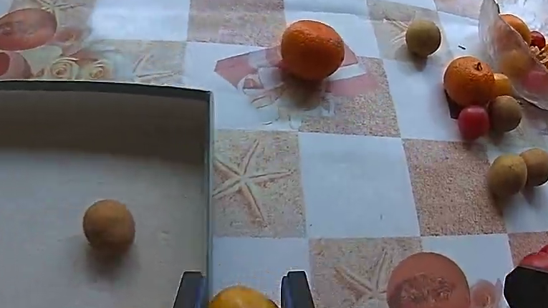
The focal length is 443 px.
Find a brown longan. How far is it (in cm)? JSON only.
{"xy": [108, 225], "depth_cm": 18.7}
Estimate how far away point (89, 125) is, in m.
0.227
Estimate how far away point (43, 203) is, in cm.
20.8
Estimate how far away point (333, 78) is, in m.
0.272
